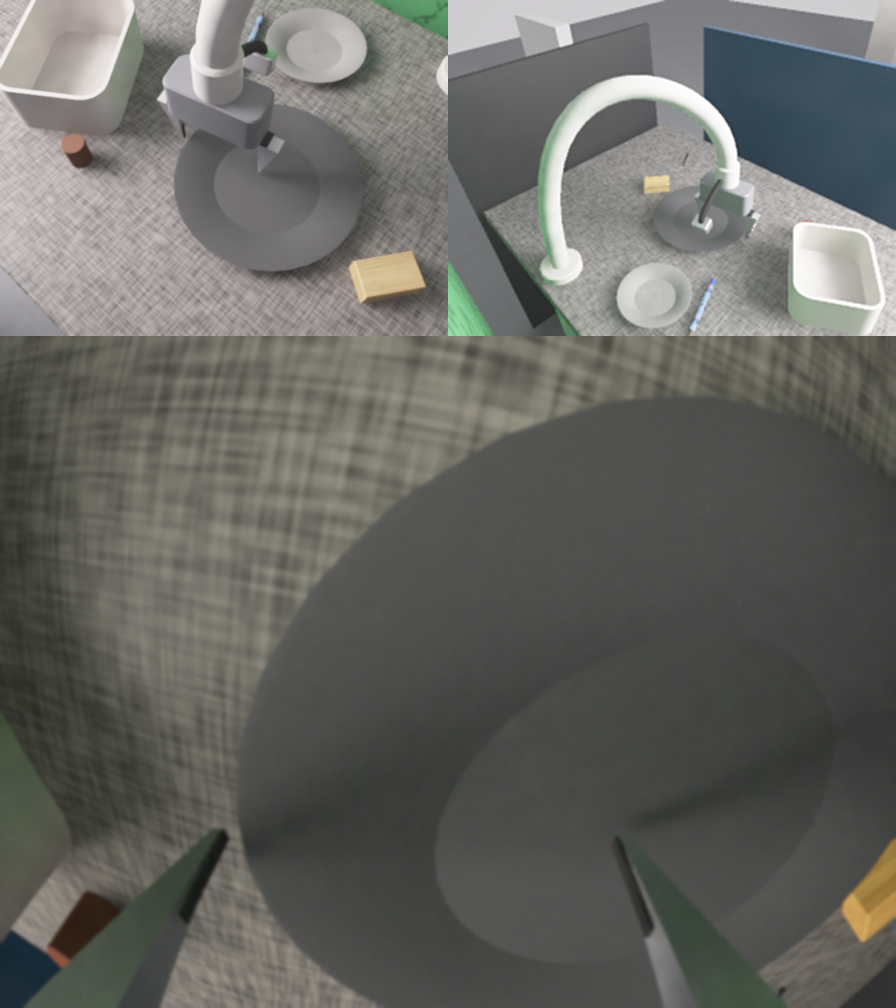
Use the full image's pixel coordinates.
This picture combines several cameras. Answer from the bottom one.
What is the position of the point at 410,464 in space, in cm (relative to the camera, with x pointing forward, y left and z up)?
(8.3, 0.8, 4.2)

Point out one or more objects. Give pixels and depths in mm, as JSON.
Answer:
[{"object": "cylinder", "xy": [80, 926], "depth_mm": 131}, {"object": "plate", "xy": [584, 709], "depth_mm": 99}]

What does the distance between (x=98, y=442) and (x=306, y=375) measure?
0.195 ft

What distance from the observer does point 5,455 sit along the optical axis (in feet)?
0.245

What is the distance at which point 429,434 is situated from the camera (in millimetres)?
80

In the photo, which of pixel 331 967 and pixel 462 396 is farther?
pixel 331 967

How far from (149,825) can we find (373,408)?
14.8 cm

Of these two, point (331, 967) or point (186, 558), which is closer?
point (186, 558)

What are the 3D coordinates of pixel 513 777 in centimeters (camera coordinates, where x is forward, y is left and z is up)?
(10.7, -1.6, -2.6)

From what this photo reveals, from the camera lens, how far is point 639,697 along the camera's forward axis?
0.098m

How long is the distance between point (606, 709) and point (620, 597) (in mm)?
28

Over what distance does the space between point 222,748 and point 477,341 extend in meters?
0.117

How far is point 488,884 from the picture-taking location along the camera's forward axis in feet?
0.404

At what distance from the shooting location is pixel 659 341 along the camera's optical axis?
0.227 feet

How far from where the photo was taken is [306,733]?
3.54 inches

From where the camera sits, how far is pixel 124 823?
0.127 metres

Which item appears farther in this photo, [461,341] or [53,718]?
[53,718]

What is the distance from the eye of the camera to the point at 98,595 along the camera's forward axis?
3.68 inches
